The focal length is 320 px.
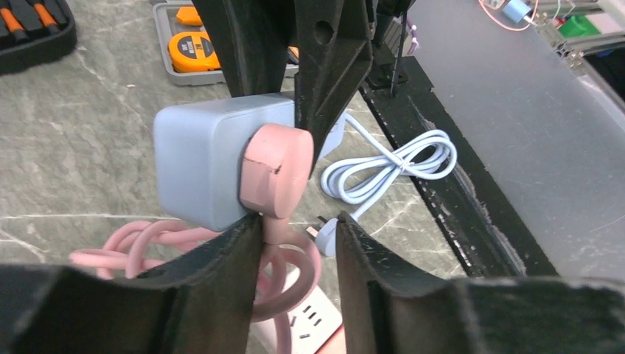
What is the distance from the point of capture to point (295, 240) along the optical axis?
14.8 cm

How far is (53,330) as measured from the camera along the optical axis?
0.03 metres

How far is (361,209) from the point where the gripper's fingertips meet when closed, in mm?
200

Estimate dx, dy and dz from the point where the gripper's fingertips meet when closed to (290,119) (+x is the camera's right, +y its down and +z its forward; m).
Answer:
(-0.004, -0.046, 0.003)

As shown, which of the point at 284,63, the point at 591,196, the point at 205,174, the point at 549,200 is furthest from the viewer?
the point at 591,196

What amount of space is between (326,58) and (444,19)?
577 millimetres

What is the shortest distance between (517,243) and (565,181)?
0.17 meters

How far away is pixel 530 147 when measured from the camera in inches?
19.45

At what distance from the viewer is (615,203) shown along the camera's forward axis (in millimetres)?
491

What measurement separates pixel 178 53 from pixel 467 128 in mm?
406

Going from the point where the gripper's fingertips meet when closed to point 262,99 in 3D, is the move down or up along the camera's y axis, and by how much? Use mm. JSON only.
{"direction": "up", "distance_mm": 54}

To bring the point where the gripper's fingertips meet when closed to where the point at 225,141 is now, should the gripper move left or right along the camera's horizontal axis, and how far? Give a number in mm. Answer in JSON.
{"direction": "left", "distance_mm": 23}

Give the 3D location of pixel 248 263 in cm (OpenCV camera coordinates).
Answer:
(-2.3, 3.1, 11.5)

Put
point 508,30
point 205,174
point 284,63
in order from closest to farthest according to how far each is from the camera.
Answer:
point 205,174
point 284,63
point 508,30

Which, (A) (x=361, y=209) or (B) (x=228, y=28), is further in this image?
(A) (x=361, y=209)

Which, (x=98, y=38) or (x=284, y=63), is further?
(x=98, y=38)

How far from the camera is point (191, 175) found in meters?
0.11

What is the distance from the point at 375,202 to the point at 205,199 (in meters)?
0.29

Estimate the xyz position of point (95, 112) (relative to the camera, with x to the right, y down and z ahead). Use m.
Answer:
(-0.228, -0.070, 0.332)

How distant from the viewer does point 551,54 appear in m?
0.65

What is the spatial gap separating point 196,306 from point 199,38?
38.6cm

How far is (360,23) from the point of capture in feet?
0.50

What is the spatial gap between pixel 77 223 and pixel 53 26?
219 mm

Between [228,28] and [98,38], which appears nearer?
[228,28]

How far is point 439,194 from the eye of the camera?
1.334ft

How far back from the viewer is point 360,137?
0.41 meters

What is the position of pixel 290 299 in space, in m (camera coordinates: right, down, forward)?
(-0.010, 0.054, 0.143)
